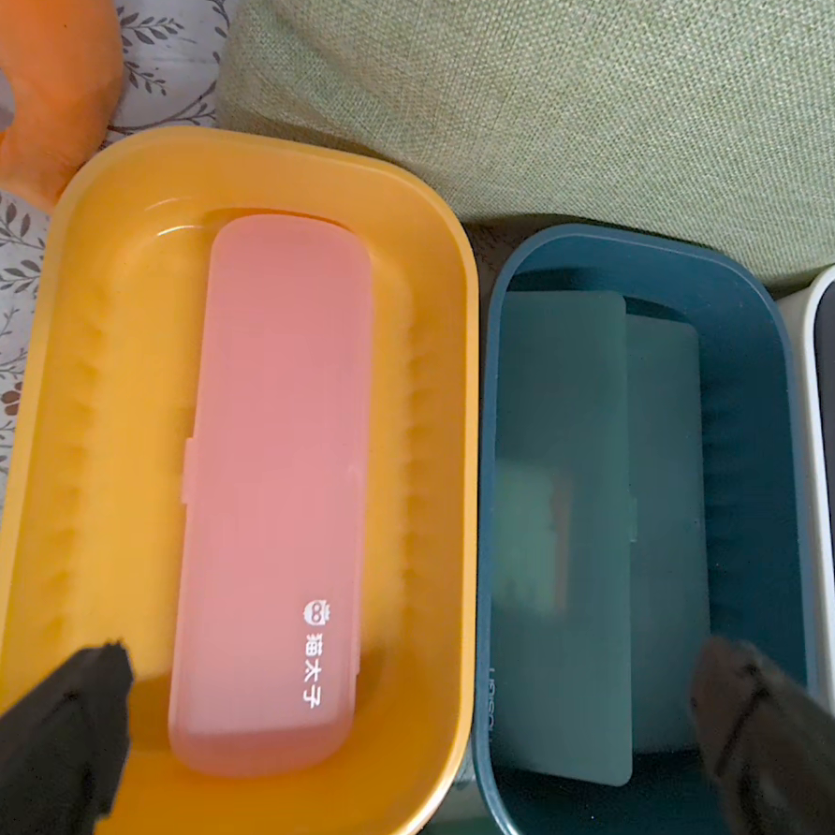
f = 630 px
Q1. Let's figure out how wide the translucent pink pencil case at (x=277, y=449) is.
A1. 0.075 meters.

Q2. Find the depth of the yellow tub at (x=90, y=534).
A2. 0.252 meters.

